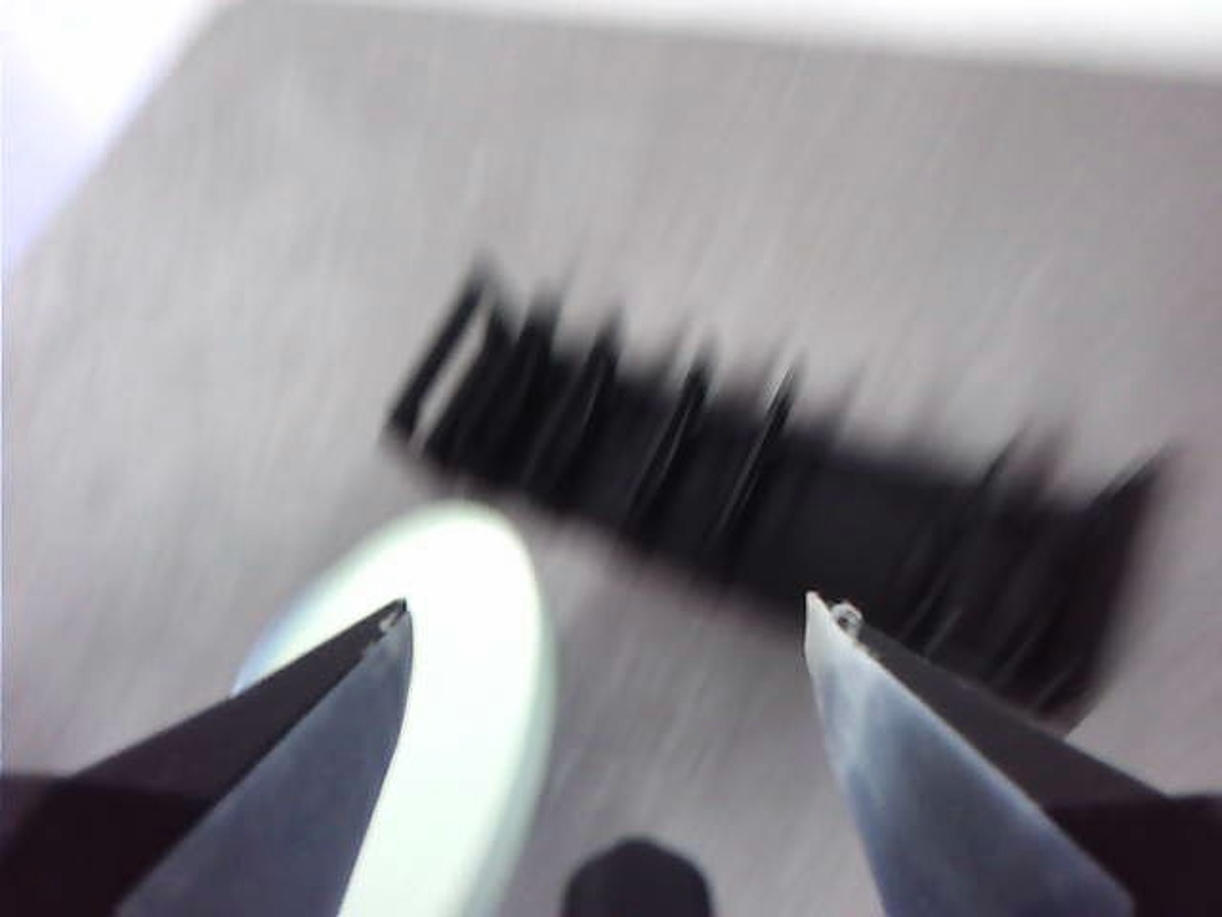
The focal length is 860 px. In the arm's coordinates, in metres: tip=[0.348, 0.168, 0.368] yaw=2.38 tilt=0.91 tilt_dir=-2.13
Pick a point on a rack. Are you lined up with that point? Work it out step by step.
Rack: pixel (764, 480)
Where the gripper would land if lowered vertically: (792, 846)
Error right in the picture ~ 0.003 m
Error up in the picture ~ 0.197 m
Picture right, in the arm's axes = (cos(yaw), sin(yaw)) = (cos(2.38), sin(2.38)) = (-0.724, 0.690)
Picture up, in the arm's axes = (-sin(yaw), cos(yaw)) = (-0.690, -0.724)
Move = error right * picture right + error up * picture up = 0.003 * (-0.724, 0.690) + 0.197 * (-0.690, -0.724) = (-0.138, -0.141) m
Target = tip + move = (0.348, 0.168) + (-0.138, -0.141) = (0.210, 0.027) m
Distance to move = sqrt((-0.138)**2 + (-0.141)**2) = 0.197 m
Lined up (within 0.02 m)? 0.197 >= 0.02, so no
